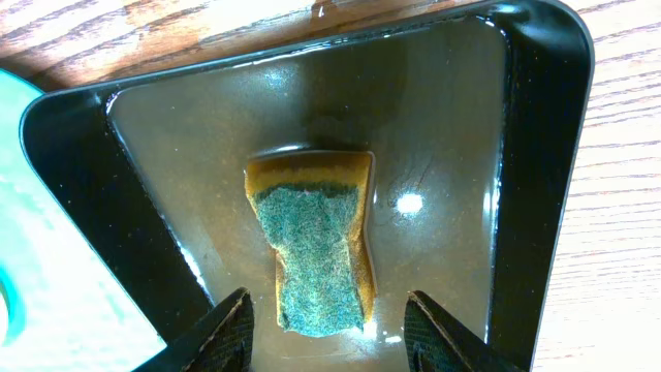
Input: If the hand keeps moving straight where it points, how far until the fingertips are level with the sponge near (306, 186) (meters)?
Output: 0.053 meters
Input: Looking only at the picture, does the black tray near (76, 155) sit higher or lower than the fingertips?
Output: higher
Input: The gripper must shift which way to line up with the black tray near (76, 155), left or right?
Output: left
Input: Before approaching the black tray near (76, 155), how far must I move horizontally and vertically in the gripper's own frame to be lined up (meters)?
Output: left 0.103 meters, up 0.025 meters
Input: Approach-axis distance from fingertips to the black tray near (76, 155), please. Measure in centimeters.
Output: 5.6 centimeters
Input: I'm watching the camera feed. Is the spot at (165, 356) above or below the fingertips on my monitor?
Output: below
